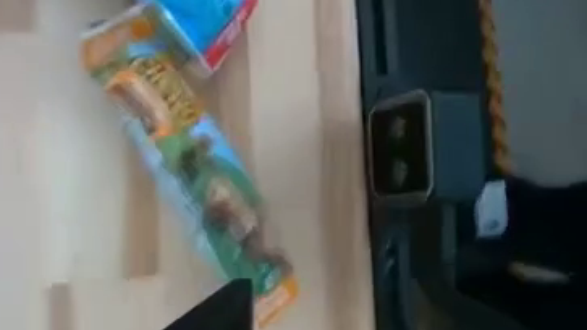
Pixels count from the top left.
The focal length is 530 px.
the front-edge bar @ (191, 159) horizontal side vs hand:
left
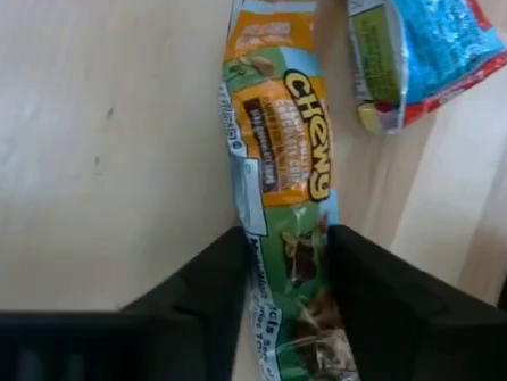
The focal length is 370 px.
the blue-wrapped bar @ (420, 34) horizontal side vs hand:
right
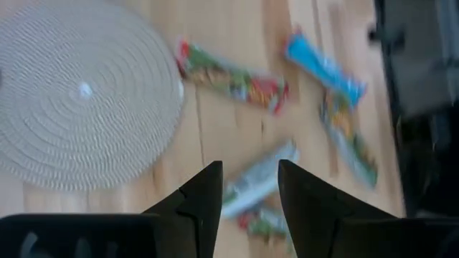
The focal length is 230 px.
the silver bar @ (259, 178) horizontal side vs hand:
right
